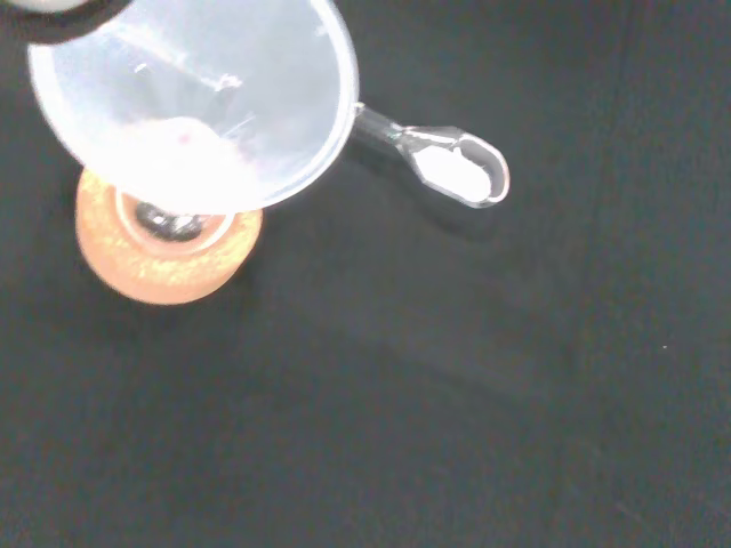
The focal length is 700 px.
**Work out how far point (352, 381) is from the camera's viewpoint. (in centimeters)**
I'd estimate 35 cm.

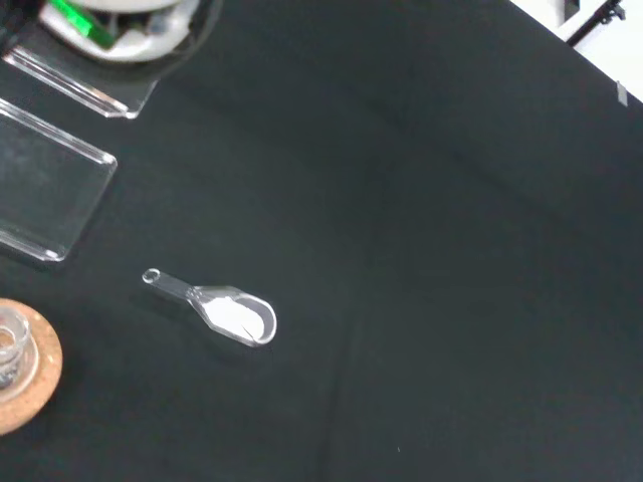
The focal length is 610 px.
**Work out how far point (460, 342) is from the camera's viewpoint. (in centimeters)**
I'd estimate 59 cm.

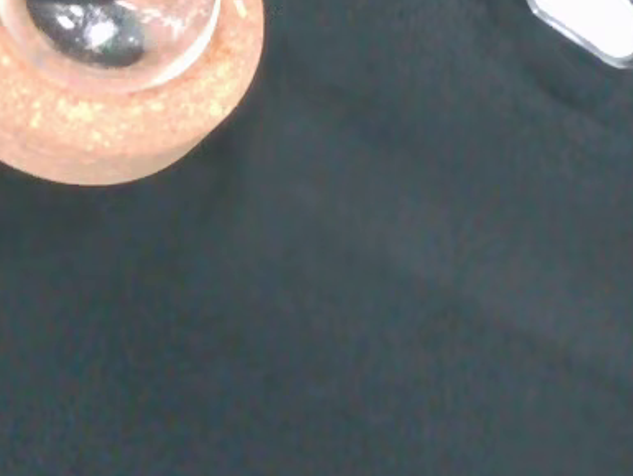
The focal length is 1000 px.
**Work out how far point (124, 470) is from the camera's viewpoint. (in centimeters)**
I'd estimate 25 cm.

